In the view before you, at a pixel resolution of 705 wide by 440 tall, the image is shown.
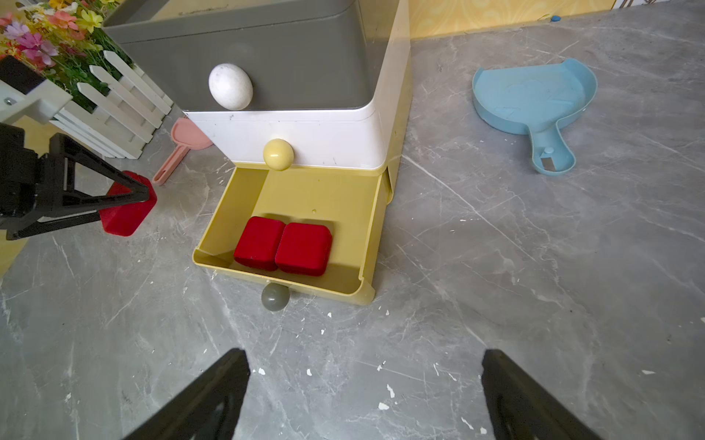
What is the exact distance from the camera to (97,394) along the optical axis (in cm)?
29.0

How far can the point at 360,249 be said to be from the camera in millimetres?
293

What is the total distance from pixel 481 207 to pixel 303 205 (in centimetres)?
22.5

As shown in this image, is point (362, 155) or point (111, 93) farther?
point (111, 93)

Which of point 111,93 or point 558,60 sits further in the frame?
point 111,93

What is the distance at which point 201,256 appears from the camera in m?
0.279

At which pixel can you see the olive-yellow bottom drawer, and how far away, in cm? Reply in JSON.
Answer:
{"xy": [324, 190], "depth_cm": 34.2}

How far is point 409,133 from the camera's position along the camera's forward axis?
35.8 centimetres

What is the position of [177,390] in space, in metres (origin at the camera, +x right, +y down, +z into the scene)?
(-0.201, 0.175, 0.273)

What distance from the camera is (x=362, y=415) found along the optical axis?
22.9cm

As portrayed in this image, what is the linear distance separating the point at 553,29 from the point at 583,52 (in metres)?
0.067

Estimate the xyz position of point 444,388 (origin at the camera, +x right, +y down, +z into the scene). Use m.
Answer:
(0.078, 0.142, 0.226)

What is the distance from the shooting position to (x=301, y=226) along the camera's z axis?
0.296m

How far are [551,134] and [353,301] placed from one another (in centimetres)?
28.3

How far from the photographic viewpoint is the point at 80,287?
0.362 m

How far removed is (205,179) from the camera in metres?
0.404

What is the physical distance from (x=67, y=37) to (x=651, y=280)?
0.790 meters

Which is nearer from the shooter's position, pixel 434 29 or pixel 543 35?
pixel 543 35
